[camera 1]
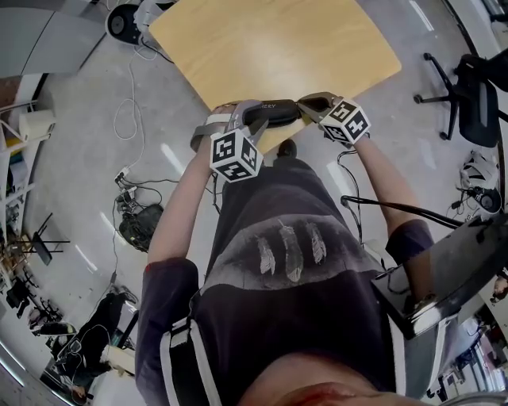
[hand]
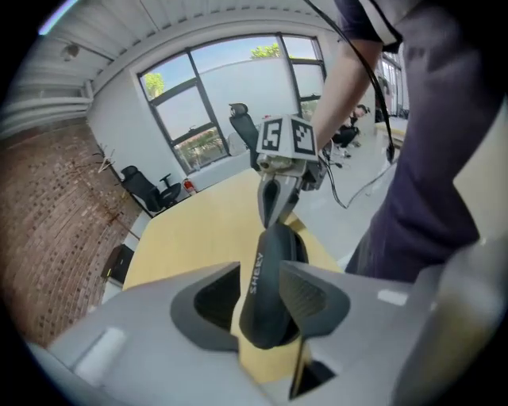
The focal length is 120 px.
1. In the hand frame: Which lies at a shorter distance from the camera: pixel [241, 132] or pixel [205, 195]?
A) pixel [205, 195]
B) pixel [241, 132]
A) pixel [205, 195]
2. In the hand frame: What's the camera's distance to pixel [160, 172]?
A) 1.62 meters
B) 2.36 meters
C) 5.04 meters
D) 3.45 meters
A) 1.62 meters
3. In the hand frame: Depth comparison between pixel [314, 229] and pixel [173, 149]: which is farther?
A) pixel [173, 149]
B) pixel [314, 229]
A) pixel [173, 149]
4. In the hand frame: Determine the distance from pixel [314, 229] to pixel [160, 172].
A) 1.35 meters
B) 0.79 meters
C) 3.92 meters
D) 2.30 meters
D) 2.30 meters
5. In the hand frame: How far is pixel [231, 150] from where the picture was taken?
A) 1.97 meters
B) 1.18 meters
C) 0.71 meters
A) 1.97 meters
